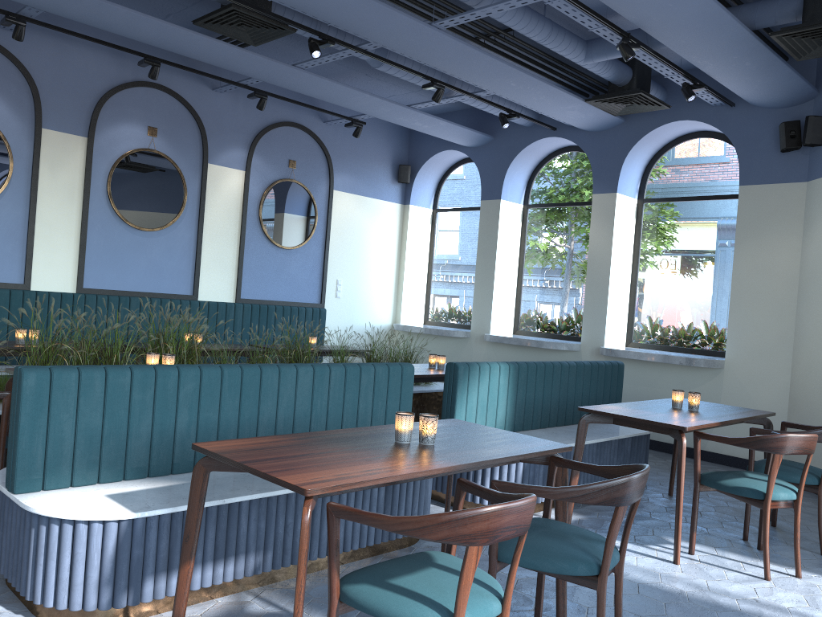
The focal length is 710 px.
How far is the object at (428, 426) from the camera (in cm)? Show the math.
Opposite edges: (429, 412), (427, 445)
Actual size ≈ 13.2 cm
Apparent size = √((429 - 427)² + (445 - 412)²) = 33 px
Depth = focal length × actual size / apparent size = 710 × 13.2 / 33 = 284.0 cm
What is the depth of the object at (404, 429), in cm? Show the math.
Opposite edges: (405, 411), (402, 444)
Actual size ≈ 13.1 cm
Apparent size = √((405 - 402)² + (444 - 411)²) = 33 px
Depth = focal length × actual size / apparent size = 710 × 13.1 / 33 = 281.8 cm
